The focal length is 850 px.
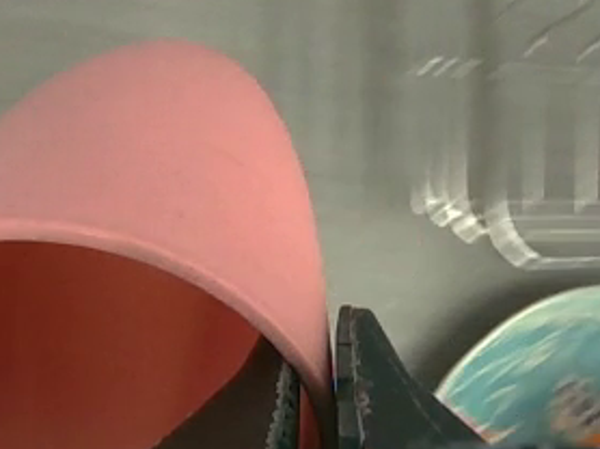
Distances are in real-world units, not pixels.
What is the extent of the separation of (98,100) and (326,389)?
6.3 cm

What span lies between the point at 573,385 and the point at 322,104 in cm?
18.7

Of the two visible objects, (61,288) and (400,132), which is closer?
(61,288)

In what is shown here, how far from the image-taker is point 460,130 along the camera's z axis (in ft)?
1.329

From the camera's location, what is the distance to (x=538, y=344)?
15.90 inches

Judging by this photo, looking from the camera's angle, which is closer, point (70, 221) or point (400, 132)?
point (70, 221)

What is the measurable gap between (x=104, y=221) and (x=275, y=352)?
0.029 meters

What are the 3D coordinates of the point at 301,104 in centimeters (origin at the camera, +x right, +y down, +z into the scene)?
(0.1, -5.4, 38.1)

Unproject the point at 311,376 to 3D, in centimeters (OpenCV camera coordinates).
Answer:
(0.2, 2.0, 11.1)

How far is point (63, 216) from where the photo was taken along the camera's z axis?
103 millimetres

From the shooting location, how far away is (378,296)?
0.396 metres

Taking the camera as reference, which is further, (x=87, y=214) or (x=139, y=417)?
(x=139, y=417)

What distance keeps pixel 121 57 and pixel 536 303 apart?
273 millimetres

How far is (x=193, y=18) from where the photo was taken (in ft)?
1.201

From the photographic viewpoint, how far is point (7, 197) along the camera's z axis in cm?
10.7

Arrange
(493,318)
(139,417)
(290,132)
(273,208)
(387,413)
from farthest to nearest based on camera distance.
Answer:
1. (493,318)
2. (290,132)
3. (139,417)
4. (273,208)
5. (387,413)

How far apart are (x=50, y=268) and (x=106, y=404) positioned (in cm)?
3.1

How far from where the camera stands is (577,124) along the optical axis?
1.390ft

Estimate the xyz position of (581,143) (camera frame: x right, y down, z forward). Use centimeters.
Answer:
(14.4, -4.1, 42.5)

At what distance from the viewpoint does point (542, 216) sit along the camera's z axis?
42.0cm

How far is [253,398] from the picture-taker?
0.099 metres

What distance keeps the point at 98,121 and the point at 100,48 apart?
0.236m

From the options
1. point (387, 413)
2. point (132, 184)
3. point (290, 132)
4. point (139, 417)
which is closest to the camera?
point (387, 413)
